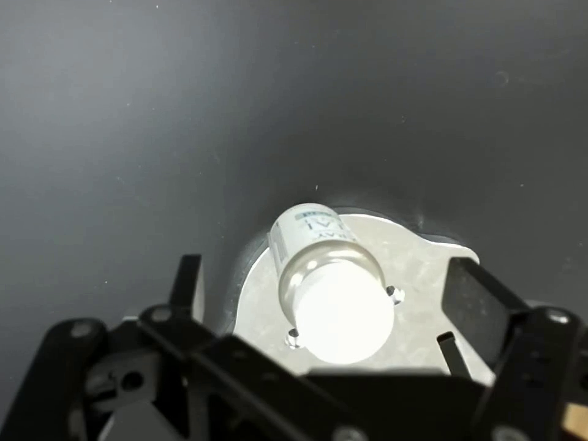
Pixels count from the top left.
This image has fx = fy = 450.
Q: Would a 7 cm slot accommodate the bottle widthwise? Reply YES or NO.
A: YES
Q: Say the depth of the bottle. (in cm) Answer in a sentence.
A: I'd say 18.4 cm.
